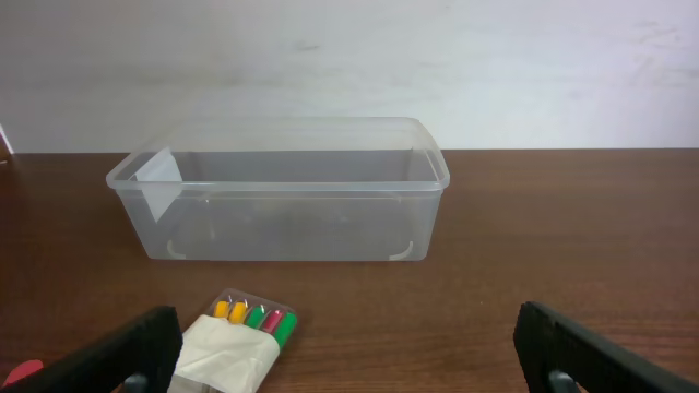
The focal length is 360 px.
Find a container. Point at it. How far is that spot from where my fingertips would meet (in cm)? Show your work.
Where the fingertips would meet: at (347, 323), depth: about 9.5 cm
Container: at (295, 189), depth: about 31.6 cm
Ahead = object depth - fingertip depth = 31.6 - 9.5 = 22.1 cm
Right of the fingertips: about -4.8 cm
Down from the fingertips: about -4.1 cm
Distance = sqrt(ahead^2 + right^2 + down^2) = sqrt(22.1^2 + (-4.8)^2 + (-4.1)^2) = 23.0 cm
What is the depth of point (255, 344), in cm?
25.5
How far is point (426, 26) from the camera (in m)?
0.538
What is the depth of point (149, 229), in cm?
34.8
